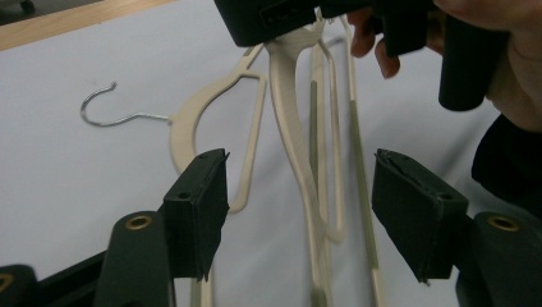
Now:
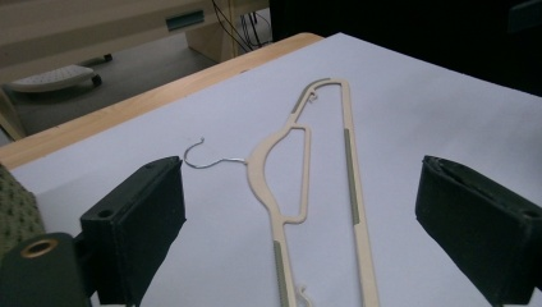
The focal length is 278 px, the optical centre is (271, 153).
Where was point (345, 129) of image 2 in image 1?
[313, 82]
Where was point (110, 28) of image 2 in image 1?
out of view
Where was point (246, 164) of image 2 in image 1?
[170, 123]
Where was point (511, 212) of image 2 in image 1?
on the gripper
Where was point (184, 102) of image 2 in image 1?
[97, 32]
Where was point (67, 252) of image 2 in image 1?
on the gripper
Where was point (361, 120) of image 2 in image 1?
[333, 71]
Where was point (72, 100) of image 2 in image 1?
out of view
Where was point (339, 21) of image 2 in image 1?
out of view
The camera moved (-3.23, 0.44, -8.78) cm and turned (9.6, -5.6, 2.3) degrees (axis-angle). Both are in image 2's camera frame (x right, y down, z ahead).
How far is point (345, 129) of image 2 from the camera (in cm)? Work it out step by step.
Same point in image 1: (313, 82)
Lens distortion: small
With the camera's turn undone = (313, 82) rotated by (-9.6, 5.6, -2.3) degrees = (338, 127)
Parallax in x = 338 - 345 = -7 px, too small to triangulate
Depth by eye ≈ 37.2 cm
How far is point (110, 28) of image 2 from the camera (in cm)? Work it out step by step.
Same point in image 1: out of view, so can't triangulate
Depth by eye ≈ 123.4 cm
